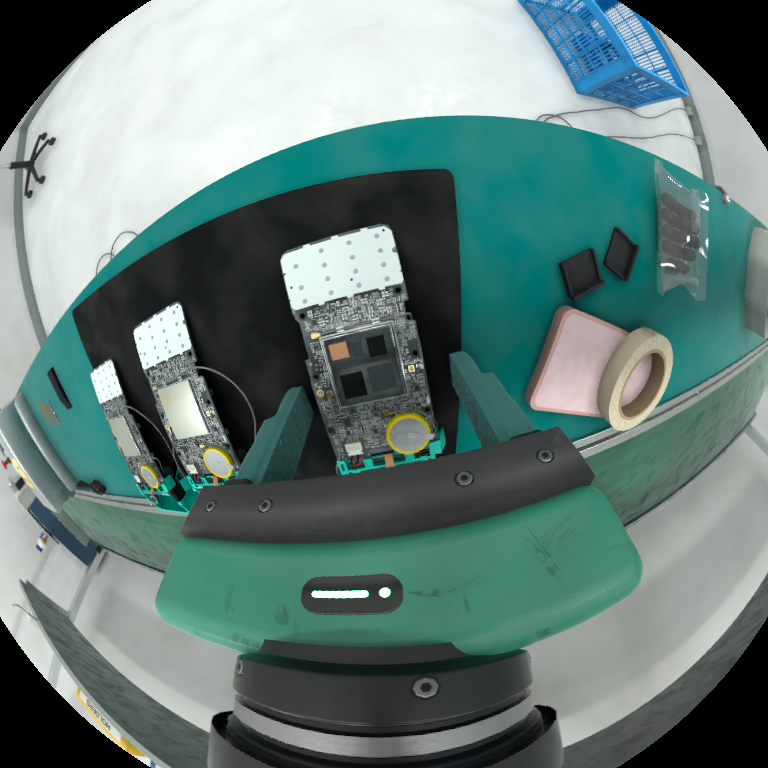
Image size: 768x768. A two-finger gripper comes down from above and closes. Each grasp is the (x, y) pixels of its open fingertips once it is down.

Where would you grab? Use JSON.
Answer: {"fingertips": [[607, 243], [635, 270]]}

